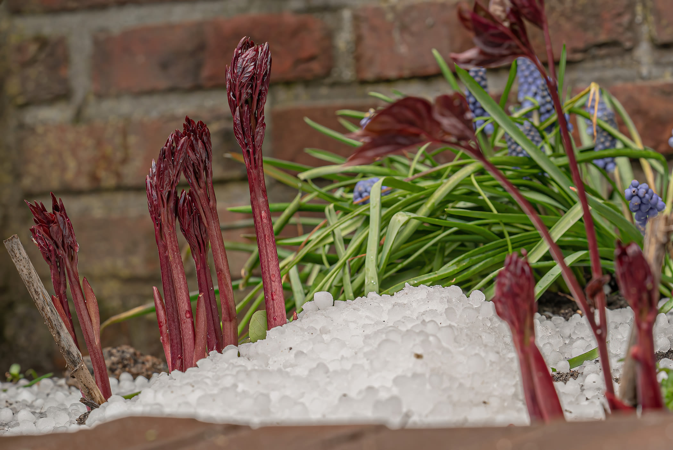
Operator: For this image, is the camera closer to the blue flower bud cluster at (535,91) or not, when compared with the red brick at (207,53)?
Robot: Yes
Operator: Find the distance between the point at (509,44) and the camera. Roughly is fine. Tell me briefly.
Robot: I'd estimate 275 millimeters.
Operator: Tell me the distance from the viewpoint to the point at (286,31). Roughly is fine. Tell me briefly.
Robot: 635 millimeters, roughly.
Operator: Distance of the point at (372,38) from the lens? Roughly is fine. Tell me briefly.
Robot: The camera is 625 millimeters from the point at (372,38).
